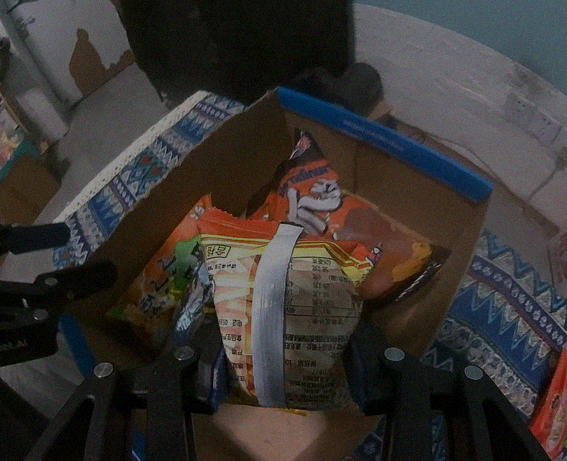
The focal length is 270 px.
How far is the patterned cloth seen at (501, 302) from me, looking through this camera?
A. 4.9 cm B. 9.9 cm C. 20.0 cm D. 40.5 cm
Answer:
C
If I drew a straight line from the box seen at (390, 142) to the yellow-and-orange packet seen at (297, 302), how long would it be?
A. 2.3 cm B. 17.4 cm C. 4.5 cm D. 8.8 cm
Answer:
B
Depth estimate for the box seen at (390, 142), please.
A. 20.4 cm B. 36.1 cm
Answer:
A
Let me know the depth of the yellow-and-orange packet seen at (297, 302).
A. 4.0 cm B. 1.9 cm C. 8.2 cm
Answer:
C
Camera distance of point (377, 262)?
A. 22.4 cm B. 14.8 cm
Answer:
B
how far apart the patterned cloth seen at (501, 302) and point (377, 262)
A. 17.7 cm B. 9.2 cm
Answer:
A
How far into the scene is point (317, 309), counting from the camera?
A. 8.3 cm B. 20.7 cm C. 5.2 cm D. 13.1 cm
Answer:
A
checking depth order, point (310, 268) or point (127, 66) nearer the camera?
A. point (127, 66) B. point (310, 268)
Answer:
B
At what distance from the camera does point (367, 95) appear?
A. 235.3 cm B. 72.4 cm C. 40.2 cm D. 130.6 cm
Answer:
B
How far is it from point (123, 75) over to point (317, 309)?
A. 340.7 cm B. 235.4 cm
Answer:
B
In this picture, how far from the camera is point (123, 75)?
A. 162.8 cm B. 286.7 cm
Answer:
A
